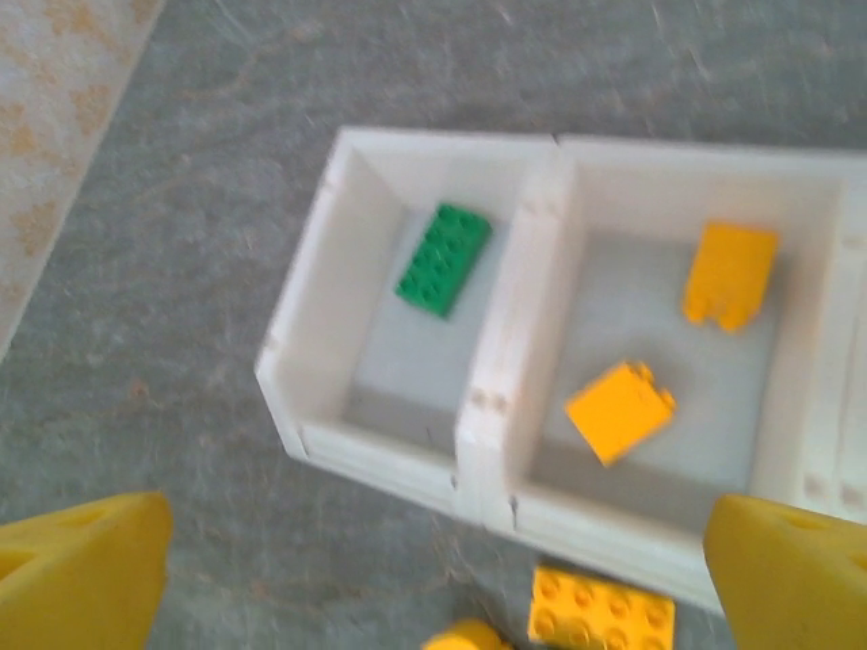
Which of the orange-yellow brick at (733, 263) and the yellow brick at (618, 409) is closer to the fingertips of the robot arm?
yellow brick
lateral delta fingertips to the small green plastic toy brick at (455, 236)
[metres] Number only. Count left as positive.
-0.009
Would the gripper still be short of the small green plastic toy brick at (455, 236) after advancing 0.1 m in the direction it points? Yes or no?
Yes.
